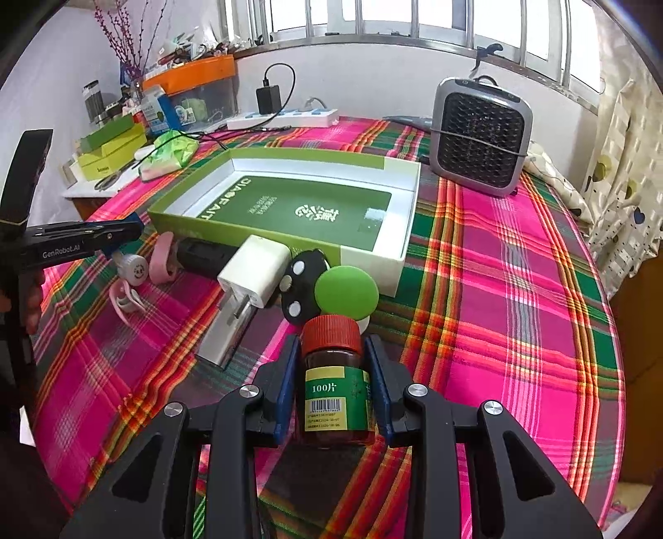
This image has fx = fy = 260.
What's the camera depth reading for the spot at (444, 171)?
Options: 42 centimetres | 26 centimetres
26 centimetres
Could you estimate how far the spot at (173, 254) is from the camera?
Options: 18 centimetres | 9 centimetres
18 centimetres
How distant is the spot at (220, 397) from the spot at (444, 171)?
Options: 13 centimetres | 20 centimetres | 47 centimetres | 31 centimetres
31 centimetres
I'd like to know the distance between the spot at (277, 138) and the spot at (259, 391).
Options: 12 centimetres | 43 centimetres | 28 centimetres | 18 centimetres
43 centimetres
Report the depth value at the spot at (220, 397).
Options: 21 centimetres | 61 centimetres | 36 centimetres | 12 centimetres
12 centimetres
Which is further into the scene, the spot at (502, 331) or the spot at (259, 391)?
Options: the spot at (259, 391) | the spot at (502, 331)
the spot at (502, 331)
What depth does the camera see the spot at (277, 138) at?
Options: 19 centimetres | 82 centimetres | 39 centimetres | 173 centimetres
39 centimetres
Report the depth value at the spot at (133, 283).
Options: 8 centimetres | 17 centimetres | 4 centimetres | 2 centimetres
17 centimetres
